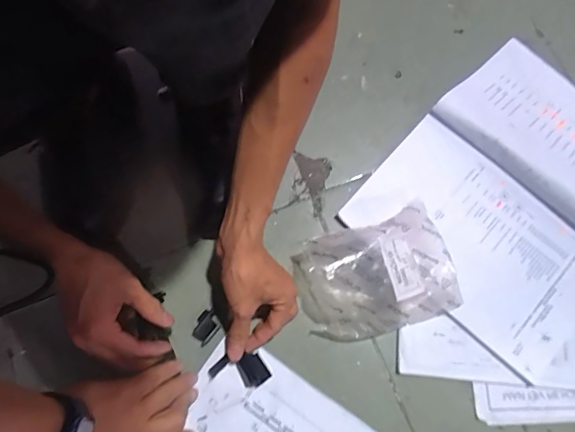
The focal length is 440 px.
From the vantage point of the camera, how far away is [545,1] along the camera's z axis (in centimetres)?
59.8

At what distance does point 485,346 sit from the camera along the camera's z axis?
49.3 centimetres

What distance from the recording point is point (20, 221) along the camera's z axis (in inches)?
15.79

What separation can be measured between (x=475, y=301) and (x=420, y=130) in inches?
8.75

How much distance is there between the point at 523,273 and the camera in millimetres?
509

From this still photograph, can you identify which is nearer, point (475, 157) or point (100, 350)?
point (100, 350)

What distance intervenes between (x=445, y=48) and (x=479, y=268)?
31.0 centimetres

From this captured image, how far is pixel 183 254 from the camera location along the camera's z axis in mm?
545

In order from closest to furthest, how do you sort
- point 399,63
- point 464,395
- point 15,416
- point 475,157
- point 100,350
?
1. point 15,416
2. point 100,350
3. point 464,395
4. point 475,157
5. point 399,63

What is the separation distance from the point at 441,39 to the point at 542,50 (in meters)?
0.129

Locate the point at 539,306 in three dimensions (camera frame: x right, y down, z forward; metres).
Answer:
(0.287, 0.103, 0.497)

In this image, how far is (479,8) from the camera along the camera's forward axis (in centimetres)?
60.8

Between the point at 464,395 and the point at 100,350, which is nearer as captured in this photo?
the point at 100,350

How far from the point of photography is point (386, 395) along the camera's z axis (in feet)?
1.622

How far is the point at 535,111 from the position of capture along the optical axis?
562mm

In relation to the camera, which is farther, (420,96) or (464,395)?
(420,96)

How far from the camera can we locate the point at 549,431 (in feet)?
1.539

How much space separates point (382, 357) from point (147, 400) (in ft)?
0.846

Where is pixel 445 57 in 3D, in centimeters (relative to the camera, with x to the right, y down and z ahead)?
(21.8, -21.8, 60.3)

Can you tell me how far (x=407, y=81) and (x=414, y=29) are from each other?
0.300ft

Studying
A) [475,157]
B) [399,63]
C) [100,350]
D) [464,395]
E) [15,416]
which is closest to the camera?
[15,416]

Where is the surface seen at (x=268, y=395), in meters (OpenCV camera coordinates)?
(-0.020, 0.197, 0.484)

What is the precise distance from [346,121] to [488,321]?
0.985 feet
